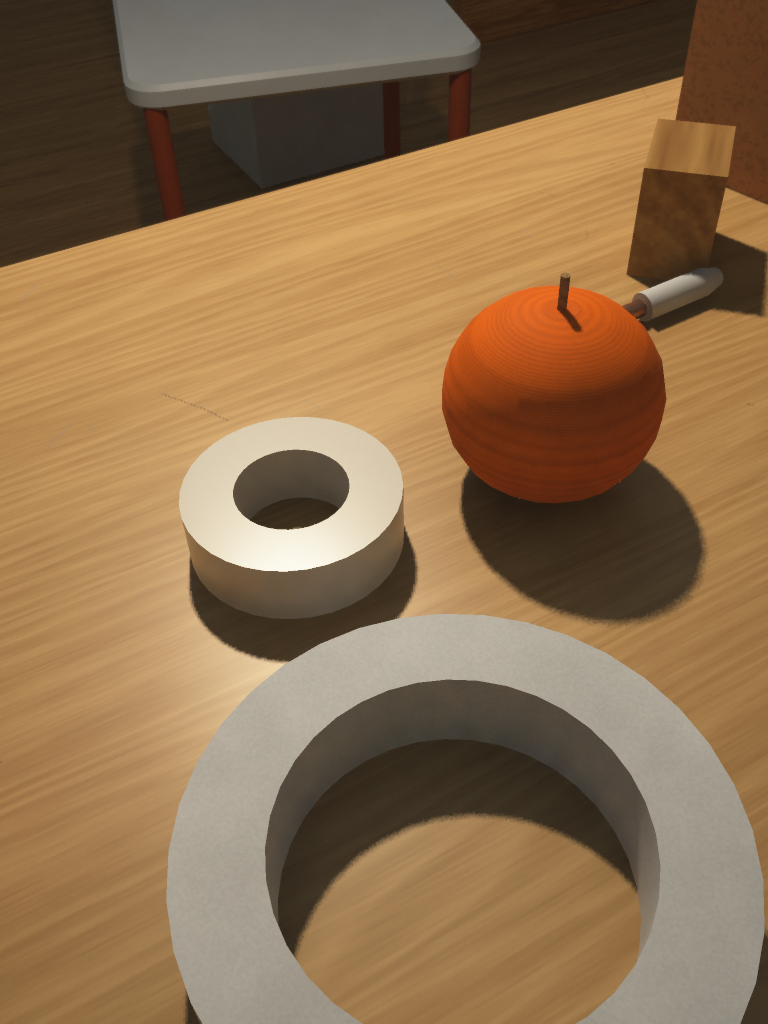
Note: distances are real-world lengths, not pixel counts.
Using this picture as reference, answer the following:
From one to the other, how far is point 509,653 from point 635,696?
29 mm

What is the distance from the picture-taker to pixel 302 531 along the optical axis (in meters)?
0.261

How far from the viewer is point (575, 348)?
25.5cm

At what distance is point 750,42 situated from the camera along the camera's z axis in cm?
38.8

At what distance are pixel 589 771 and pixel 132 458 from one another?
17.2 cm

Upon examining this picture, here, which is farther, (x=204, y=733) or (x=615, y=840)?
(x=204, y=733)

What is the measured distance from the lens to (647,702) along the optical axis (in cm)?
21.5

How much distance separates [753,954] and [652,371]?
0.144 meters

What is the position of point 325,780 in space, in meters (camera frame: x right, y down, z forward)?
(-0.013, 0.061, 0.225)

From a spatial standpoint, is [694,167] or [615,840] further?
[694,167]

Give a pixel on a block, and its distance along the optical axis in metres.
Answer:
(680, 198), 0.354 metres

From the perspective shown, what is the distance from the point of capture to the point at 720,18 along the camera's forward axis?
393mm

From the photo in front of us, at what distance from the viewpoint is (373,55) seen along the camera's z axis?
1.203 meters

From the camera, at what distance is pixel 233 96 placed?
3.874 feet

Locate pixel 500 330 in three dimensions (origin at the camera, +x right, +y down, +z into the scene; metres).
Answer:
(0.031, -0.048, 0.263)

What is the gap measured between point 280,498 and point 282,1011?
6.08 inches

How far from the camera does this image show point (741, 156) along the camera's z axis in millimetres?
414

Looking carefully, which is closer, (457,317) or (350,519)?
(350,519)
